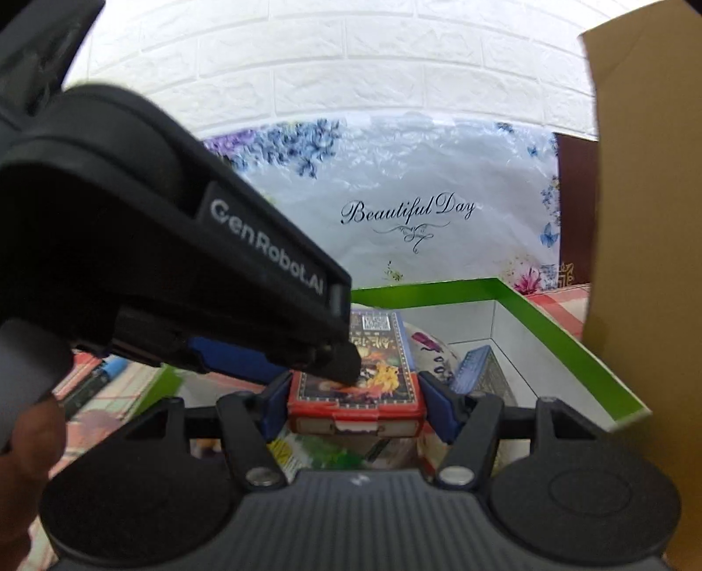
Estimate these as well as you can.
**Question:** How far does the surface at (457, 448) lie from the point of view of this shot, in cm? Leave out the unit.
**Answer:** 6.5

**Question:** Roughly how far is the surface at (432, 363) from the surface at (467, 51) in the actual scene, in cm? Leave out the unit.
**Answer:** 42.1

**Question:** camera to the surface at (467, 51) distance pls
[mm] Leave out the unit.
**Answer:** 332

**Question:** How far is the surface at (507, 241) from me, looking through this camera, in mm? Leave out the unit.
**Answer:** 403

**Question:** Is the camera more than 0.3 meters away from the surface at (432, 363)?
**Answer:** No

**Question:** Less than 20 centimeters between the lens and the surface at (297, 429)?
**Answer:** Yes

